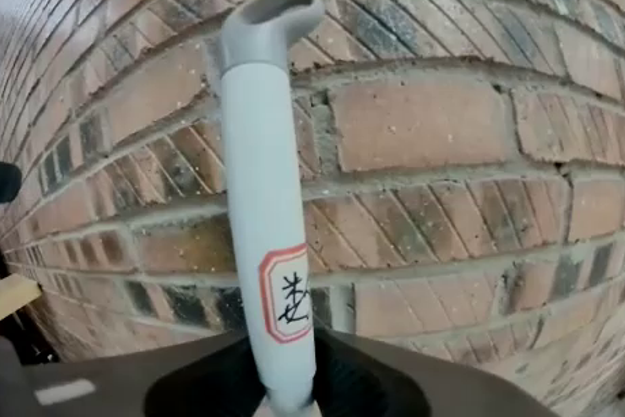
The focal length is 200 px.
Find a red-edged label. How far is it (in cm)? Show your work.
Pixel: (284, 291)
Edges: (261, 296), (309, 292)
Size in the image = sqrt((309 - 261)^2 + (296 - 292)^2) = 48 px
Real size: about 1.7 cm
Distance = focal length * real size / size in the image = 200 * 1.7 / 48 = 7.1 cm
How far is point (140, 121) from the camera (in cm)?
12.7
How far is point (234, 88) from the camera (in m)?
0.058
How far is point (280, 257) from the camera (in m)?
0.064
